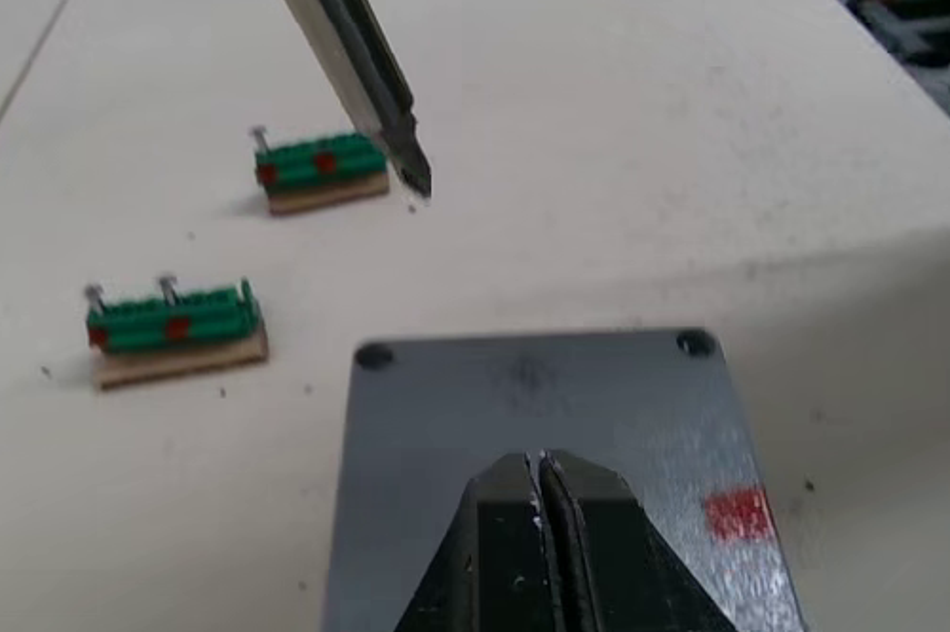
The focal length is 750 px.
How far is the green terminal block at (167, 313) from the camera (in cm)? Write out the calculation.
Actual span ≈ 4.9 cm
Edges: (86, 324), (257, 301)
Span in pixels = √((257 − 86)² + (324 − 301)²) = 173 px
Depth = focal length × actual span ÷ span in pixels = 750 × 4.9 ÷ 173 = 21.2 cm
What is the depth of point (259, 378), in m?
0.220
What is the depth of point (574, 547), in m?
0.072
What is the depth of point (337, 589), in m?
0.115
